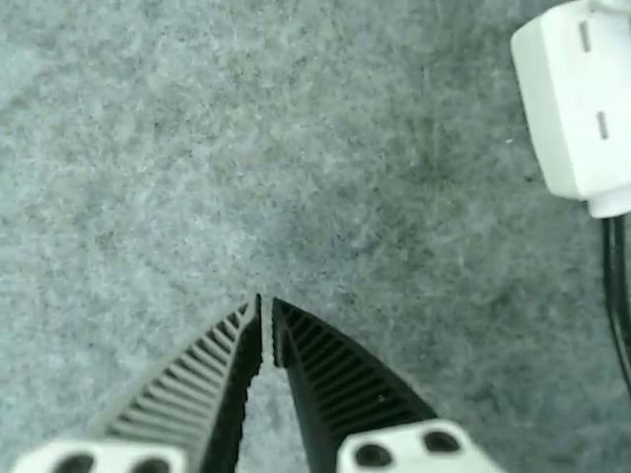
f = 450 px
### From this vantage point, how far off is pixel [51, 353] (centimeters)?
12.8 centimetres or so.

### Tell me how far into the scene the white socket block located at [577, 99] sits, measured from the camera. [centimeters]
Somewhere near 10.2 centimetres.

### Along the viewing direction, how far away is pixel [287, 213] (centimeters)?
Roughly 12.0 centimetres from the viewpoint.

### Using depth, how far is pixel [116, 252] from the white socket block located at [577, 99] (centimeters)?
Straight line: 12.2 centimetres.

### is pixel [277, 81] further away than 20 centimetres from cam
Write 1 for yes and 0 for no.
0

